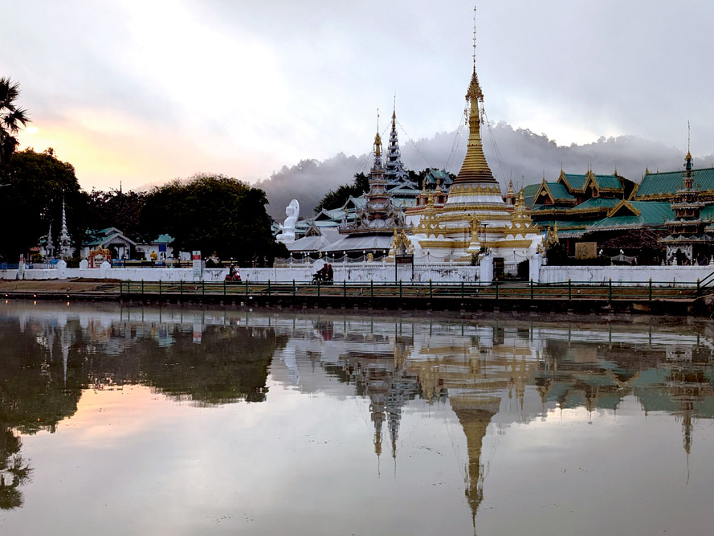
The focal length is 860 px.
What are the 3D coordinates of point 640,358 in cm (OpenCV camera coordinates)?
(572, 183, 1744)

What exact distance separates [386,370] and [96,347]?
824cm

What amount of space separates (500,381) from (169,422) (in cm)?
584

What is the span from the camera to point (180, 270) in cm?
4819

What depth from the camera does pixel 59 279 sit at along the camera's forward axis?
54543 mm

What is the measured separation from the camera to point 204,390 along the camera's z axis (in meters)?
13.7

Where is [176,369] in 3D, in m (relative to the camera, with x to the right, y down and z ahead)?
(-3.46, 1.94, 16.50)

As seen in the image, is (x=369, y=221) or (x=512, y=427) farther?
(x=369, y=221)

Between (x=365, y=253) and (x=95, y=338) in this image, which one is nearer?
(x=95, y=338)

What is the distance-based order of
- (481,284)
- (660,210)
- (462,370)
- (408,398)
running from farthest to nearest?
(660,210) > (481,284) > (462,370) > (408,398)

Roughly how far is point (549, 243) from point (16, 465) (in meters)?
38.5

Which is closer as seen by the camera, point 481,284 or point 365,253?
point 481,284

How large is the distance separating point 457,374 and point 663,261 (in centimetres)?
3473

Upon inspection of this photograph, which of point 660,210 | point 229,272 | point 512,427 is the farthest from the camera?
point 660,210

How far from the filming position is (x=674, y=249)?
43.8 metres

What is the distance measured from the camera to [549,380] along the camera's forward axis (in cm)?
1450

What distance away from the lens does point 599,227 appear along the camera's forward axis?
53.7 metres

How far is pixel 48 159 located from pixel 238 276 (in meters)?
31.5

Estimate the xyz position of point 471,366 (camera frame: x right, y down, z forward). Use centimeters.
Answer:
(216, 186, 1637)

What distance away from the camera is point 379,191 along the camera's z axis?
219 ft

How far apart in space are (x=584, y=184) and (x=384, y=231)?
1579cm

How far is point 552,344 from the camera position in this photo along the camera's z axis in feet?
66.8

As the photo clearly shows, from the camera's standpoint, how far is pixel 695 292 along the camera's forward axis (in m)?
30.9
